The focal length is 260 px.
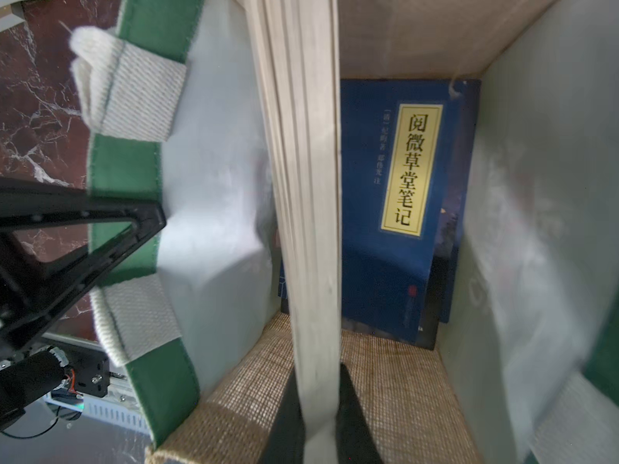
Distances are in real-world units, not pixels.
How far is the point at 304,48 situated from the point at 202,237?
0.13 m

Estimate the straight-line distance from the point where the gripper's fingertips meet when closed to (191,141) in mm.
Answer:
122

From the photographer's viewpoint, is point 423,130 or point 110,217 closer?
point 110,217

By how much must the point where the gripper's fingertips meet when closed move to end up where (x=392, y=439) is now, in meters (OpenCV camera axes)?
(0.050, 0.077, 0.074)

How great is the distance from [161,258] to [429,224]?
0.629 feet

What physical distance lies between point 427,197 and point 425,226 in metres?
0.02

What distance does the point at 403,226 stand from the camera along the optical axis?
0.702 ft

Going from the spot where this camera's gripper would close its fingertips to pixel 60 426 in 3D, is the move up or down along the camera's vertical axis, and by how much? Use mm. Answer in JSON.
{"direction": "down", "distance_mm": 280}

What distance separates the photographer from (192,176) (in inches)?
5.74

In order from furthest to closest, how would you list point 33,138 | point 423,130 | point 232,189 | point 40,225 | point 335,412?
point 33,138 > point 423,130 > point 232,189 > point 40,225 > point 335,412

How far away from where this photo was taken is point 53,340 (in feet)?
1.51

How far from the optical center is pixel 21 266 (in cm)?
11.8

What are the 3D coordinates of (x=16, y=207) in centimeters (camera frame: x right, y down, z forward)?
(-11.2, -0.9, 10.3)

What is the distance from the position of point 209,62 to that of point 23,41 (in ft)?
1.64

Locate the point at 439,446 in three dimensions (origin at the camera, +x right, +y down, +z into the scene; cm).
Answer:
(8.4, 12.9, 16.7)

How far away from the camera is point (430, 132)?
197mm

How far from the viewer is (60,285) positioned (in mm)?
127

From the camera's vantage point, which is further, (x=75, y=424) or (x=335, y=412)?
(x=75, y=424)

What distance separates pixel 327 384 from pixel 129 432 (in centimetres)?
57.0

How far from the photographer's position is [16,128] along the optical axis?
1.387ft

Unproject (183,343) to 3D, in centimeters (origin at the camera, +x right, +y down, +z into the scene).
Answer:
(-7.9, 6.6, 16.8)

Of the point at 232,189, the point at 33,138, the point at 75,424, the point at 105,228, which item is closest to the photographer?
the point at 105,228

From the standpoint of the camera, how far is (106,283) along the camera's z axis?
5.43 inches

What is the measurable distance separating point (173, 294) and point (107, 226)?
5.1 centimetres

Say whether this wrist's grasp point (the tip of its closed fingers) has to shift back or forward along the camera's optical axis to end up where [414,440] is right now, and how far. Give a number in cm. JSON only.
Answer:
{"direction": "forward", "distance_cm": 7.4}

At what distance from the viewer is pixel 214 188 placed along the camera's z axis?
0.512 ft
